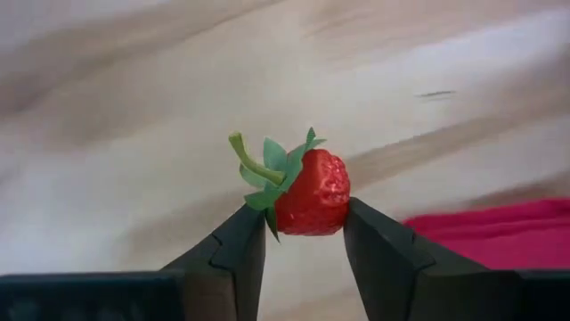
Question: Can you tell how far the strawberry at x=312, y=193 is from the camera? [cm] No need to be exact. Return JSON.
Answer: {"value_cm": 10}

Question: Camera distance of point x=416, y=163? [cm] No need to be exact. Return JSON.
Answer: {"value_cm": 16}

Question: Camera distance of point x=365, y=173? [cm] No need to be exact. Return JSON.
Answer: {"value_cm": 16}

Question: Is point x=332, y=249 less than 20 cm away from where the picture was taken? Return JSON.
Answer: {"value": true}

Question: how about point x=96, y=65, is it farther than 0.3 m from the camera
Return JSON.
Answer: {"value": false}

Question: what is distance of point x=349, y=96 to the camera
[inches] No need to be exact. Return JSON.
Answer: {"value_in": 6}

